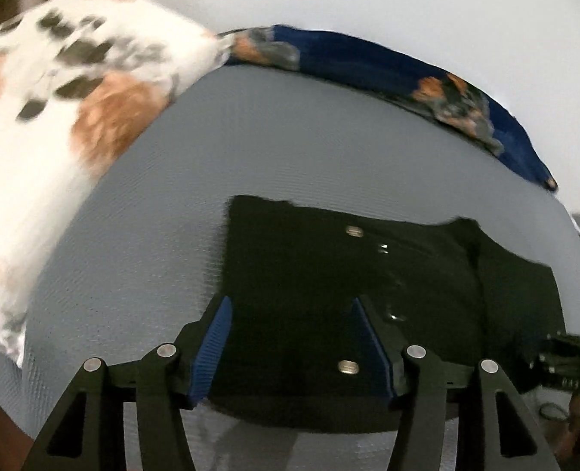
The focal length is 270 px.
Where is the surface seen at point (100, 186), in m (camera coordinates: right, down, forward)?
(-0.215, -0.054, 0.243)

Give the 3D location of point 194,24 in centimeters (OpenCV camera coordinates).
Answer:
(-19.8, -43.3, 39.4)

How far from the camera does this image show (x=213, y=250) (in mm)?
238

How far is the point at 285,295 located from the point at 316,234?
0.064 m

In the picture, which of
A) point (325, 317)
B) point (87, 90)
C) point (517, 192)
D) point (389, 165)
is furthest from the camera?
point (517, 192)

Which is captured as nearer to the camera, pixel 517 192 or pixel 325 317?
pixel 325 317

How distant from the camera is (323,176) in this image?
0.320 m

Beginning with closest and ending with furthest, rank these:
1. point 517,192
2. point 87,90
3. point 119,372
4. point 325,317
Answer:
point 119,372 < point 325,317 < point 87,90 < point 517,192

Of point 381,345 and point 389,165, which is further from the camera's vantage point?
point 389,165

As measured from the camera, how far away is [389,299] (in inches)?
8.54

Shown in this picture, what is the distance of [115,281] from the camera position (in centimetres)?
20.0

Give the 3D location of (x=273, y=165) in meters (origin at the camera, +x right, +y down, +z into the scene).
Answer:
(-0.020, -0.084, 0.312)

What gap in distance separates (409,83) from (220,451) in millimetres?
634

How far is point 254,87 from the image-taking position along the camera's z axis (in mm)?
414

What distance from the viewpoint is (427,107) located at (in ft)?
1.562

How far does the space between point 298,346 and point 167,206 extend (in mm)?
186

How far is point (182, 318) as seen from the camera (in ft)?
0.656

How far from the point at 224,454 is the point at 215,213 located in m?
0.220

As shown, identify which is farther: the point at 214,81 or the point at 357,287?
the point at 214,81

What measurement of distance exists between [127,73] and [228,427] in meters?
0.430

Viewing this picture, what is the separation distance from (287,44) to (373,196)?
36.1cm

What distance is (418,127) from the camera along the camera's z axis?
1.520 feet

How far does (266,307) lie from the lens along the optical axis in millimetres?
197
